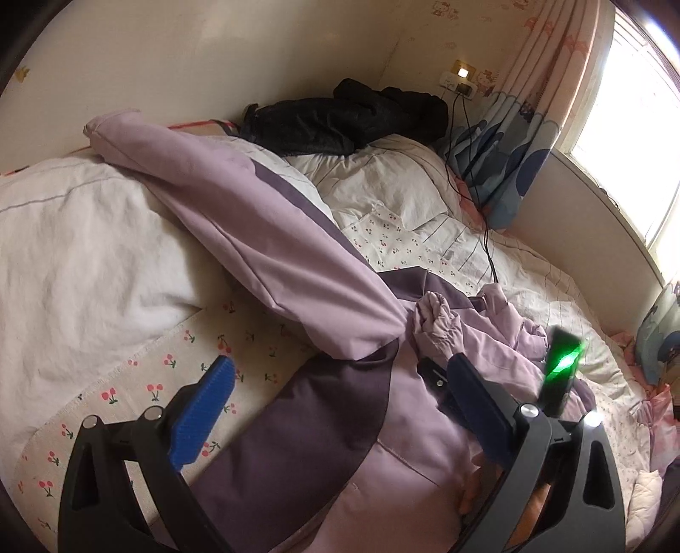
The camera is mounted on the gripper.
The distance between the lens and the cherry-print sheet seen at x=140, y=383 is 16.3 cm.
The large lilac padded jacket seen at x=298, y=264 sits 23.9 cm from the camera.
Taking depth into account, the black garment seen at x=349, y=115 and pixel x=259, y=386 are 58.8 cm apart.
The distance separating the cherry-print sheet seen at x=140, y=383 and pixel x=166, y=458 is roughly 17.4 cm.
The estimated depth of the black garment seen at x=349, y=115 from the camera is 52.7 cm.
